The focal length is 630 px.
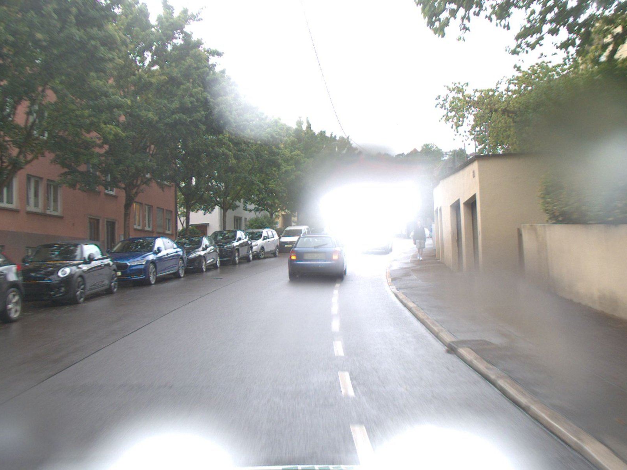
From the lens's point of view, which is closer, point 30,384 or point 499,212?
point 30,384

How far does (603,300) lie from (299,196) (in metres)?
42.7

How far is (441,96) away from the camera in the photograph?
25.2 meters

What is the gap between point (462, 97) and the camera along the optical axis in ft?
83.1

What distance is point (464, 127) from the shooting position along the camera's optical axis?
2466 centimetres

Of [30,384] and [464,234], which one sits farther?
[464,234]

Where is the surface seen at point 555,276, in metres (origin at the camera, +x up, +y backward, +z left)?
(-0.80, -12.94, -4.90)

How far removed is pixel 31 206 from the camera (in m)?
24.9

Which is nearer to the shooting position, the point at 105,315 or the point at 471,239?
the point at 105,315

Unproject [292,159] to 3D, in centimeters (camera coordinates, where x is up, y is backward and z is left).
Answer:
(539, -4765, 160)

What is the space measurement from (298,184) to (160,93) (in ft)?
77.3

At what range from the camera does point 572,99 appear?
11.5 metres

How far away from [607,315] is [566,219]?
3236 mm

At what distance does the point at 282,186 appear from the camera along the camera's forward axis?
149 feet

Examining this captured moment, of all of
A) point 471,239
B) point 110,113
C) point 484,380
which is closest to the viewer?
point 484,380

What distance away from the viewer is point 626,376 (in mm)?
6219

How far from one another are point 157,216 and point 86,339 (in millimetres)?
28805

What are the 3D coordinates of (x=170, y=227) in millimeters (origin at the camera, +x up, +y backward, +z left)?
(426, -39660, 9008)

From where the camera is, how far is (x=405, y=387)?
658cm

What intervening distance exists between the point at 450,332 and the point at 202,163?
79.1 feet

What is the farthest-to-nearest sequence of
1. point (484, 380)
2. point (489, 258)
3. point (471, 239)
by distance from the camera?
point (471, 239), point (489, 258), point (484, 380)

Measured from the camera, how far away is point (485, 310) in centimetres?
1142

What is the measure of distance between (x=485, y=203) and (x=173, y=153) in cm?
1739
